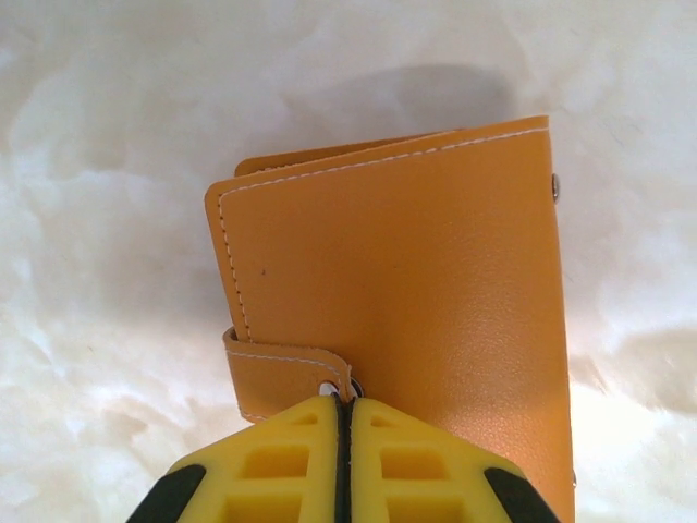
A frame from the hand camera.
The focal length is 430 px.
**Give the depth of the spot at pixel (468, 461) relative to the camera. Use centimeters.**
6.6 cm

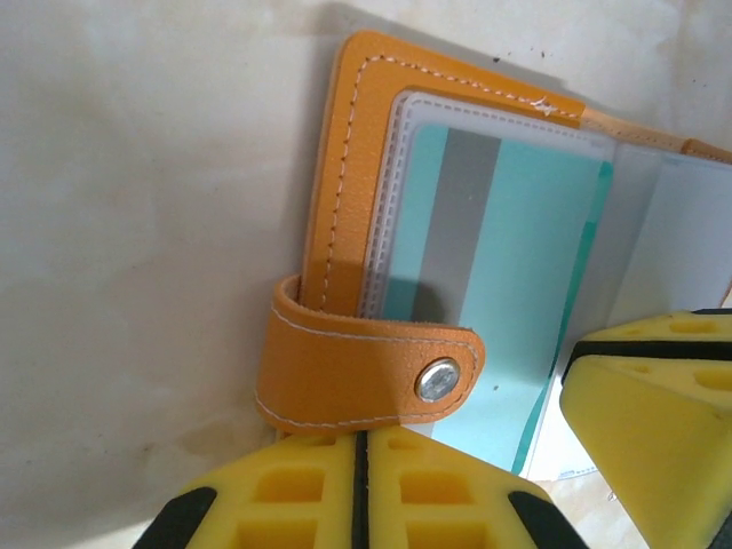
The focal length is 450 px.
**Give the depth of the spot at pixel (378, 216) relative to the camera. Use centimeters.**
8.1 cm

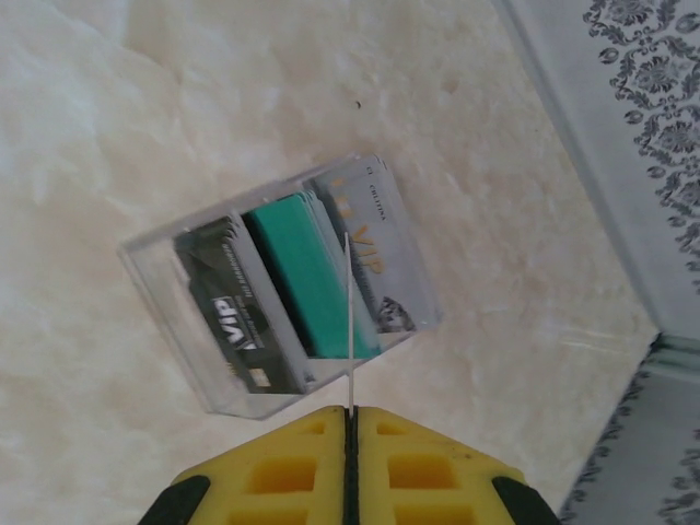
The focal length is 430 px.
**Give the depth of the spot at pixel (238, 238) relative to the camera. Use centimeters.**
19.4 cm

